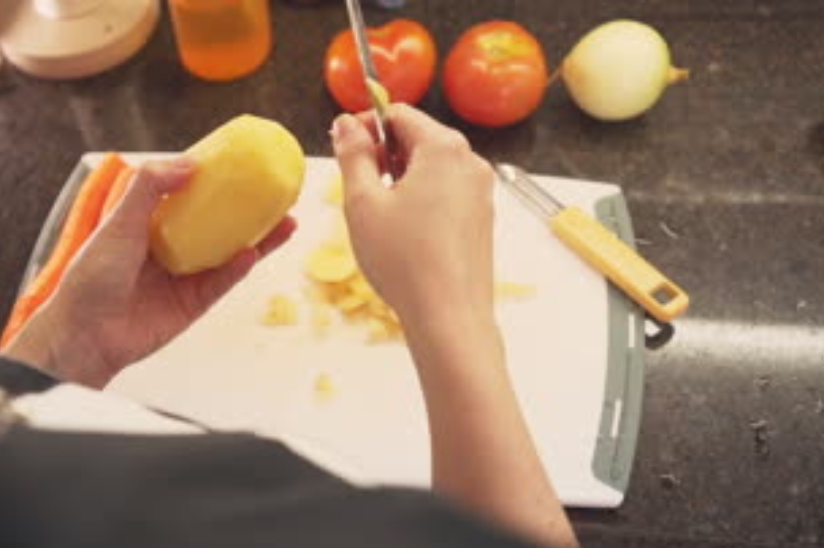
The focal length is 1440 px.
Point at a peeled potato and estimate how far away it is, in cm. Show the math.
Location: (229, 196)
Edges: (163, 267), (285, 131)
Apparent span = √((285 − 163)² + (267 − 131)²) = 183 px
Actual span ≈ 10.9 cm
Depth = focal length × actual span / apparent span = 1440 × 10.9 / 183 = 85.8 cm
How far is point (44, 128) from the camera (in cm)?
109.7
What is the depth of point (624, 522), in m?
0.837
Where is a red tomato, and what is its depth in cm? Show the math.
Location: (388, 61)
Edges: (326, 80), (435, 50)
Apparent span = √((435 − 326)² + (80 − 50)²) = 113 px
Actual span ≈ 7.9 cm
Depth = focal length × actual span / apparent span = 1440 × 7.9 / 113 = 100.7 cm
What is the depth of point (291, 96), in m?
1.069
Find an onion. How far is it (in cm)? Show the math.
Location: (619, 71)
Edges: (567, 85), (668, 55)
Apparent span = √((668 − 567)² + (85 − 55)²) = 105 px
Actual span ≈ 7.1 cm
Depth = focal length × actual span / apparent span = 1440 × 7.1 / 105 = 97.4 cm
